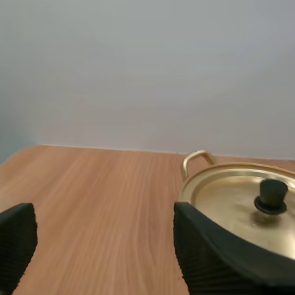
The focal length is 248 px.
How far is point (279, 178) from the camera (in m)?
0.283
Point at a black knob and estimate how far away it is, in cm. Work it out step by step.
Position in the image: (271, 196)
Opposite edges: (269, 214), (271, 179)
Size in pixels = √((271 - 269)² + (214 - 179)²) = 35 px
True size ≈ 3.2 cm
Depth = focal length · true size / size in pixels = 248 · 3.2 / 35 = 22.7 cm
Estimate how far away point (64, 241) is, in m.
0.302
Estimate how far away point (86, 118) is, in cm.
50.0
